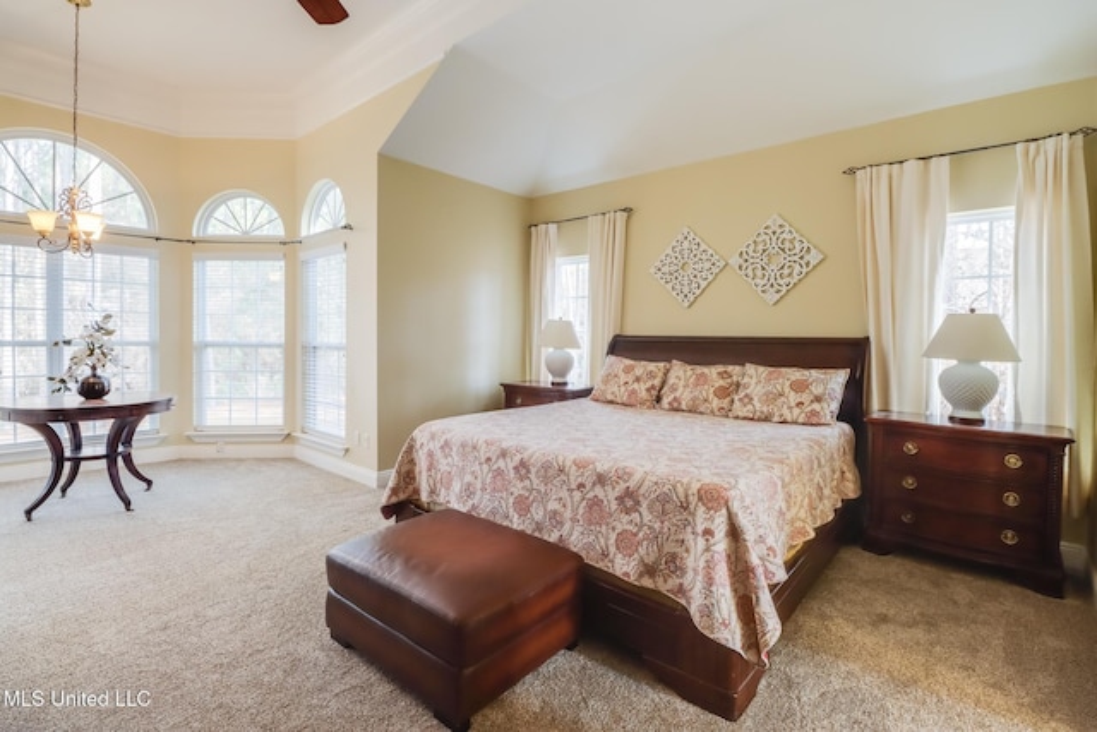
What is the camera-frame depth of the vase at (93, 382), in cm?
366.4
